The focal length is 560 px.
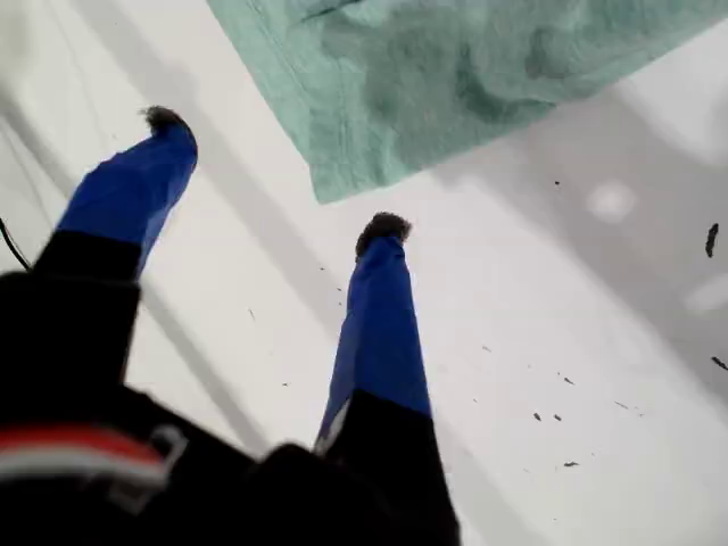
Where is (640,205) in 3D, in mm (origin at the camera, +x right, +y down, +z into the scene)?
(92, -22, 184)

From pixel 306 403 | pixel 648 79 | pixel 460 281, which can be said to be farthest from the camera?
pixel 306 403

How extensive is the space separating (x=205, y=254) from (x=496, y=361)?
18.2cm

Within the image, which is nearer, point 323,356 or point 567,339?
point 567,339

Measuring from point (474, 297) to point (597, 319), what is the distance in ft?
0.157

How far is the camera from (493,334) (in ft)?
0.786

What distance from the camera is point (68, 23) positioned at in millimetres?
322

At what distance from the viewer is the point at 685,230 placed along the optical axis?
0.181m

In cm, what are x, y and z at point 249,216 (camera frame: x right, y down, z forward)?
(-5.8, -3.0, 29.2)

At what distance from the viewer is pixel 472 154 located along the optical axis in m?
0.205

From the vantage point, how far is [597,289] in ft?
0.676

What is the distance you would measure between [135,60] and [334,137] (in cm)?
13.7

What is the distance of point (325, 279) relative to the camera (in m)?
0.281

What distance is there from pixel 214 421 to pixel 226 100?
0.252m

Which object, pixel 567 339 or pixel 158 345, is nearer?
pixel 567 339

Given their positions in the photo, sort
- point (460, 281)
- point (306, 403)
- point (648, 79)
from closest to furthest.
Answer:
point (648, 79) < point (460, 281) < point (306, 403)

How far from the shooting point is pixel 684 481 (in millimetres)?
224

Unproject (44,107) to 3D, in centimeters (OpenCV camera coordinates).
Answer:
(-21.2, -11.2, 37.8)

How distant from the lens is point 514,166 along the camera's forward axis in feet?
0.653

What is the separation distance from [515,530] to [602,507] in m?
0.053

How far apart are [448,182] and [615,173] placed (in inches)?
2.31

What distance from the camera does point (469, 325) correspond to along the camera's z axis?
24.4 centimetres

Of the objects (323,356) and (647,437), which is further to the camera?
(323,356)
